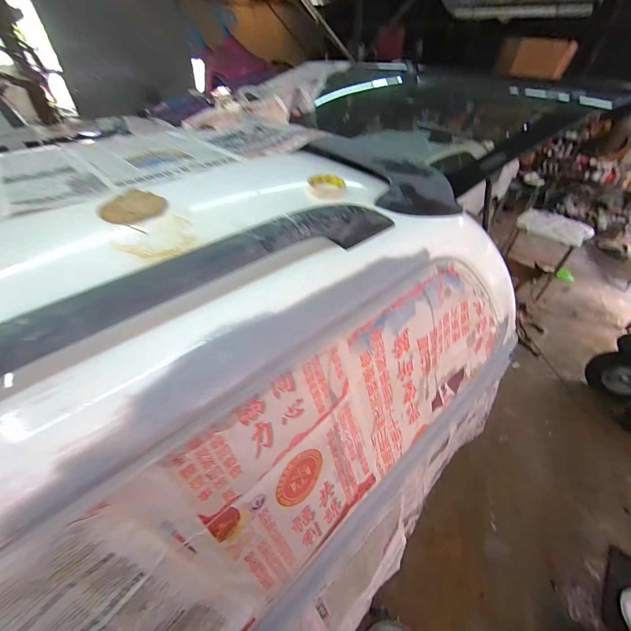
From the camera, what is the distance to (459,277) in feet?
2.263

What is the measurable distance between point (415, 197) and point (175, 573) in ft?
2.394

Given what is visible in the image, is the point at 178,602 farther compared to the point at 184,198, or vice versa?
the point at 184,198

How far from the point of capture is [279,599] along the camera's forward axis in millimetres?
521

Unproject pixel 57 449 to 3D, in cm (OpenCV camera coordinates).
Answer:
(-24.9, 13.0, 28.2)

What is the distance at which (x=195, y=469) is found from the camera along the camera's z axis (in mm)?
359

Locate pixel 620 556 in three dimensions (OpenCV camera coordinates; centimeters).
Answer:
(185.3, 146.8, 177.5)

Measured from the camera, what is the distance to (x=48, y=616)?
28.7 cm

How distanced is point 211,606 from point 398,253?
627 mm

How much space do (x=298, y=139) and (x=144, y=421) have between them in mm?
867

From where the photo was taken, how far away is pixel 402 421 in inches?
26.25

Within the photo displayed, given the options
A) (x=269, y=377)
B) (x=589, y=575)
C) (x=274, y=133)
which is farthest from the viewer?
(x=589, y=575)

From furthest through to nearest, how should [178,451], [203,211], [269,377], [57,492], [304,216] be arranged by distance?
[203,211] → [304,216] → [269,377] → [178,451] → [57,492]

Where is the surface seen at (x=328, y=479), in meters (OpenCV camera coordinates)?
(0.024, 0.303, 0.537)

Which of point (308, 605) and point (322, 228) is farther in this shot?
point (308, 605)

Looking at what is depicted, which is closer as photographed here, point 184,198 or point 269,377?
point 269,377

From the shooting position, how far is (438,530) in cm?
188.0

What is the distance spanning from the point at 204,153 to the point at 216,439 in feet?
2.501

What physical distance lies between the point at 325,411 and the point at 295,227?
29.9 cm

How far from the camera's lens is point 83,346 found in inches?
12.13

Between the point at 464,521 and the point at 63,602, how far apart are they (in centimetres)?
225.9

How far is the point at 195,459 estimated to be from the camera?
356 millimetres

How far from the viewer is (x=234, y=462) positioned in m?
0.389
